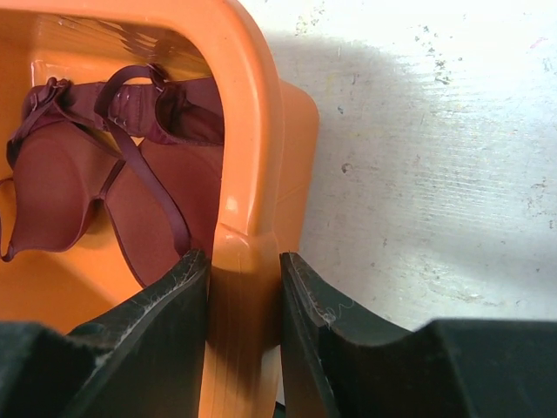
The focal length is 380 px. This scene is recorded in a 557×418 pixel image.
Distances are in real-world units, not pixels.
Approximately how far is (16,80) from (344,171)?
1.087 ft

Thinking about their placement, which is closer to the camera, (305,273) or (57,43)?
(305,273)

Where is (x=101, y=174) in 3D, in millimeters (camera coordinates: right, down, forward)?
(-139, -27, 285)

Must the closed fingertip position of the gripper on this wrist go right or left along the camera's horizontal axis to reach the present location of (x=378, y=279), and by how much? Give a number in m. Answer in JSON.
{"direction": "right", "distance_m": 0.069}

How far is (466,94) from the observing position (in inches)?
6.84

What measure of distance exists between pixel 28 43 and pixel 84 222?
0.168 metres

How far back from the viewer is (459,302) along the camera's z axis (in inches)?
7.64

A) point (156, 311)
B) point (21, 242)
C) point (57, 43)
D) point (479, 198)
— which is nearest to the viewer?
point (156, 311)

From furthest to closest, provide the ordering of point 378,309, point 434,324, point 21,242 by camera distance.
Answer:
point 21,242, point 378,309, point 434,324

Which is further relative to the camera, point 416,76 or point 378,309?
point 378,309

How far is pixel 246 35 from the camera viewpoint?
0.105 meters

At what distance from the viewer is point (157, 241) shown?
0.832ft

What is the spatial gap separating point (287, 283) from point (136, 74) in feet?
0.707

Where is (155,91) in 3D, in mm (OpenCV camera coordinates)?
(-82, -77, 244)

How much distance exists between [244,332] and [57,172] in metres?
0.271

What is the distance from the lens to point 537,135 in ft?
0.537

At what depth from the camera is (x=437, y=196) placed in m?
0.189

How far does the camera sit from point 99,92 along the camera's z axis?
0.275 meters

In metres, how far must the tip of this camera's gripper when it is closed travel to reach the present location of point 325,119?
0.100

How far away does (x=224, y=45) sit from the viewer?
0.107 metres

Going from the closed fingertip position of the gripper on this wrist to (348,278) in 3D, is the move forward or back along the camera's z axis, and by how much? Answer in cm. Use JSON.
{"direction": "forward", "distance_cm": 7.5}

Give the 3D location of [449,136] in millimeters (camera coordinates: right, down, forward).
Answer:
(79, -34, 181)

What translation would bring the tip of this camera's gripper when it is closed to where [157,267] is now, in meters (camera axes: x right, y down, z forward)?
(-0.069, 0.023, 0.106)

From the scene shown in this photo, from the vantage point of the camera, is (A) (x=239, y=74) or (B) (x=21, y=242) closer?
(A) (x=239, y=74)

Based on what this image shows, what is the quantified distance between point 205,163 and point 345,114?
0.086 meters

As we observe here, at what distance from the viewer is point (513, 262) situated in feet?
0.584

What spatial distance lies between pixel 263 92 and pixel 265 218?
0.036 metres
